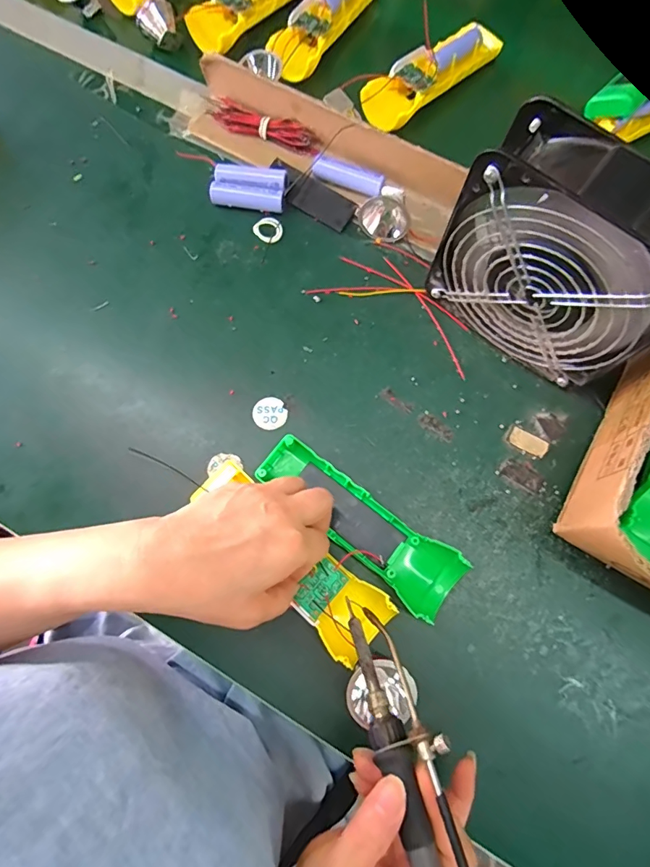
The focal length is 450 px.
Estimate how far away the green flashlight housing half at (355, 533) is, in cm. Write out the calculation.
Edges: (277, 445), (448, 595)
Actual size: about 16.6 cm
Apparent size = sqrt((448 - 277)^2 + (595 - 445)^2) = 227 px
Distance = focal length * actual size / apparent size = 450 * 16.6 / 227 = 32.9 cm
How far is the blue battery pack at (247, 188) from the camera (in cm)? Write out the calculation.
Edges: (210, 184), (285, 192)
Actual size: about 6.8 cm
Apparent size = sqrt((285 - 210)^2 + (192 - 184)^2) = 75 px
Distance = focal length * actual size / apparent size = 450 * 6.8 / 75 = 40.8 cm
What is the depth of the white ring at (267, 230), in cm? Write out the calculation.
Edges: (252, 230), (283, 230)
Actual size: about 2.8 cm
Apparent size = 283 - 252 = 31 px
Distance = focal length * actual size / apparent size = 450 * 2.8 / 31 = 40.6 cm
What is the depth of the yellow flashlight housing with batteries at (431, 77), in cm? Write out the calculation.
Edges: (365, 118), (487, 29)
Actual size: about 15.0 cm
Apparent size = sqrt((487 - 365)^2 + (118 - 29)^2) = 151 px
Distance = focal length * actual size / apparent size = 450 * 15.0 / 151 = 44.7 cm
